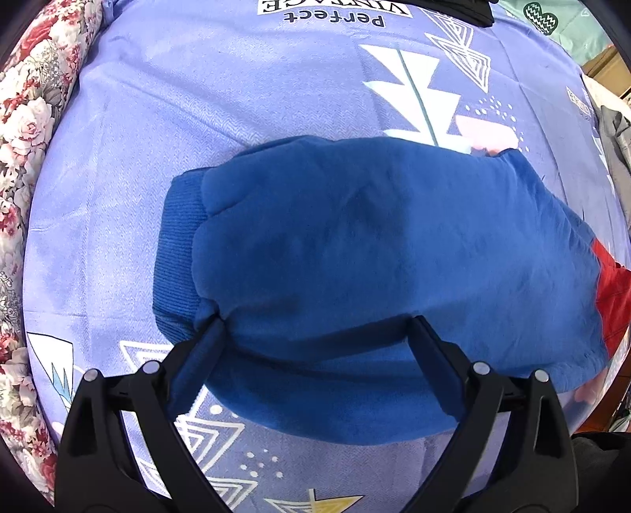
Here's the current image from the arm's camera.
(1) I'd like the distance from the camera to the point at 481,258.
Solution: About 0.118 m.
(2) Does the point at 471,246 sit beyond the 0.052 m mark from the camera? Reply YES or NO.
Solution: YES.
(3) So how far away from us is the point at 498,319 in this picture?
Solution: About 0.120 m.
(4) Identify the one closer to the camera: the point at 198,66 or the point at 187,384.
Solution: The point at 187,384.
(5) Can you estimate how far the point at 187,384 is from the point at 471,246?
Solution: About 0.150 m.
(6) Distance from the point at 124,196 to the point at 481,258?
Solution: About 0.245 m.
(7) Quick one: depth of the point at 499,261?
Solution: About 0.120 m.
